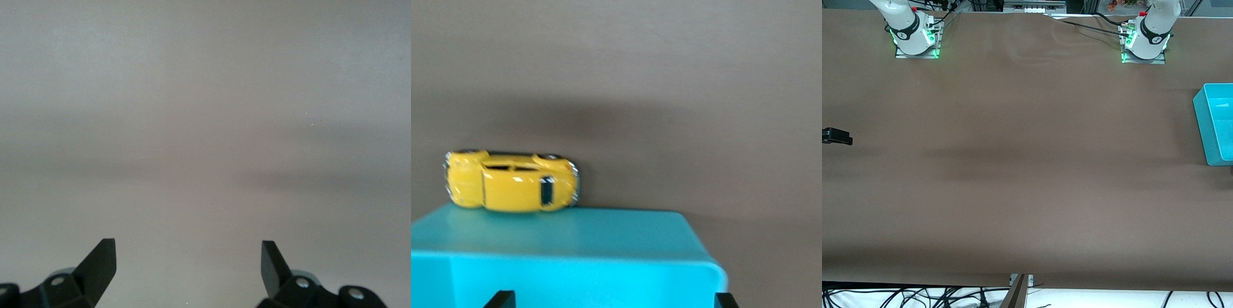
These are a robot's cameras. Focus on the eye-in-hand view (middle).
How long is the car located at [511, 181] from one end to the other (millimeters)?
roughly 107 millimeters
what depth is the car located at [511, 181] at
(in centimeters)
roughly 26.3 centimeters
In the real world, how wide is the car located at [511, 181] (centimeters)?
roughly 4.9 centimeters
